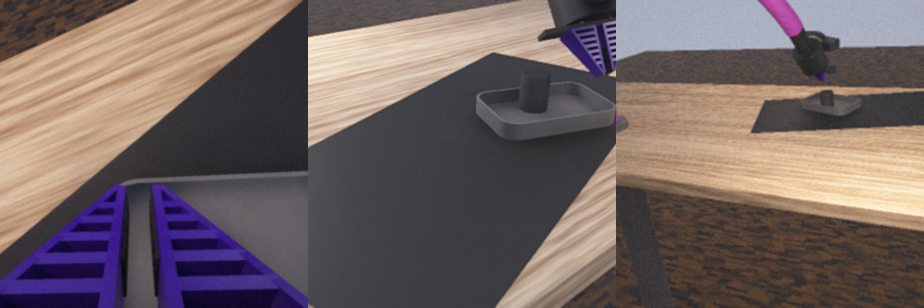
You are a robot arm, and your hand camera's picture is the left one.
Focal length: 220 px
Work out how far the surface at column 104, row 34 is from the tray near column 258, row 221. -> 16.0 cm
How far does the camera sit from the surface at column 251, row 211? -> 13.0 cm
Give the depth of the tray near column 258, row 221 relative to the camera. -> 12.9 cm
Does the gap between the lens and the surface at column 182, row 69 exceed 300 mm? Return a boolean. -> False
